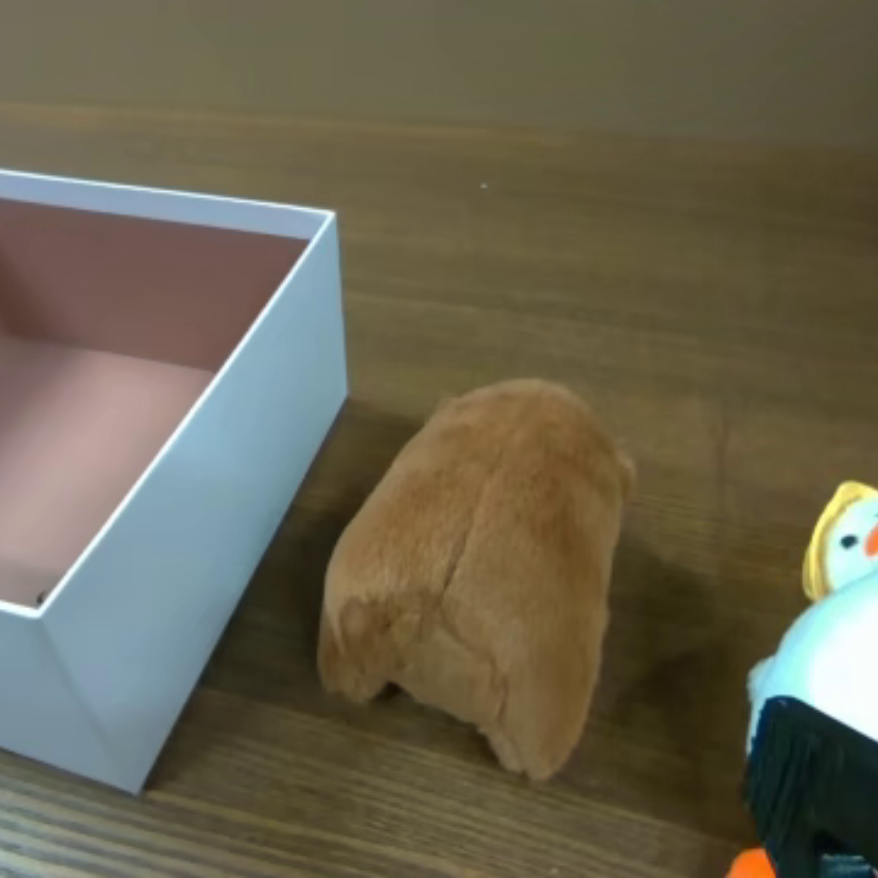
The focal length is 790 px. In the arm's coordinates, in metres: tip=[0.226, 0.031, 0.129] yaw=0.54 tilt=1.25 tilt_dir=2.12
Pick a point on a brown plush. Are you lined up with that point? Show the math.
Brown plush: at (469, 574)
Going straight down, the gripper lands: below the image
Error right in the image ≈ 0.021 m
Error up in the image ≈ 0.075 m
Image right, in the arm's axes = (cos(yaw), sin(yaw)) = (cos(0.54), sin(0.54)) = (0.858, 0.514)
Image up, in the arm's axes = (-sin(yaw), cos(yaw)) = (-0.514, 0.858)
Move = error right · image right + error up · image up = 0.021 · (0.858, 0.514) + 0.075 · (-0.514, 0.858) = (-0.021, 0.075) m
New position = tip + move = (0.226, 0.031) + (-0.021, 0.075) = (0.205, 0.106) m
Length of the move = √((-0.021)² + 0.075²) = 0.078 m
Lined up (within 0.02 m)? 0.078 ≥ 0.02, so no
